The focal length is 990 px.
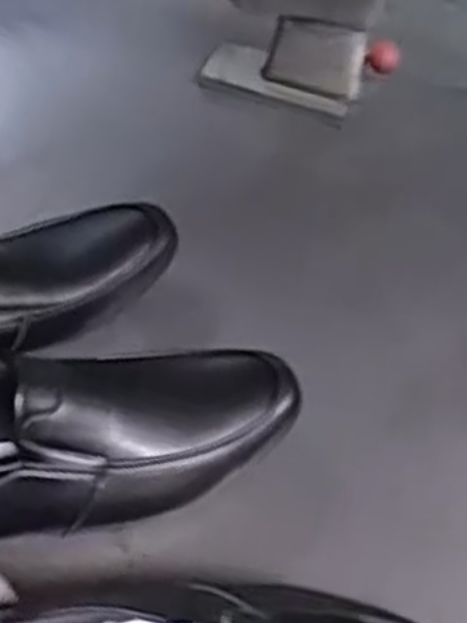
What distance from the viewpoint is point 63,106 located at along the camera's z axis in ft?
2.95

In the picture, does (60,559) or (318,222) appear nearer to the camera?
(60,559)

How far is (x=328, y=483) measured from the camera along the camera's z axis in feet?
2.14

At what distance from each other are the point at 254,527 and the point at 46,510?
5.10 inches

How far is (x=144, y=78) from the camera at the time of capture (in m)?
0.94

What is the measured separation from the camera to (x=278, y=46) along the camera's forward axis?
2.863 feet

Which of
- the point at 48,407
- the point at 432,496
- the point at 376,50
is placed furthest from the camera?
the point at 376,50

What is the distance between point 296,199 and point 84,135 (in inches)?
7.79

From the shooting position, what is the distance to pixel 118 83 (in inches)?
36.34

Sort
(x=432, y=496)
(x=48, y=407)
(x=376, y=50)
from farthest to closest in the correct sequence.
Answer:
(x=376, y=50) > (x=432, y=496) > (x=48, y=407)

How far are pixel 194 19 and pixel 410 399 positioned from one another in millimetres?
433

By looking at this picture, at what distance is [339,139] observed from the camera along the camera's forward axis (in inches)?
34.64

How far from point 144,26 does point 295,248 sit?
26.4 cm

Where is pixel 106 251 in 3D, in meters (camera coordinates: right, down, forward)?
(-0.091, -0.043, 0.704)

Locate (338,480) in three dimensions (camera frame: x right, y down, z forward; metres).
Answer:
(0.068, 0.110, 0.652)

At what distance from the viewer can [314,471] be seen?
2.145 feet

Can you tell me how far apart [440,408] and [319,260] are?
0.24 m

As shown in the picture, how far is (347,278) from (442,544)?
300 mm

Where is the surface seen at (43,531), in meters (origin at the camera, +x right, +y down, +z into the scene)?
(-0.115, 0.132, 0.601)

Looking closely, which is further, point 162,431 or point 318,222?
point 318,222

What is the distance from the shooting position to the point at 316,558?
2.032ft

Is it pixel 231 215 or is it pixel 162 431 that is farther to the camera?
pixel 231 215

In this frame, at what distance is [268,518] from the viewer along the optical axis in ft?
2.06
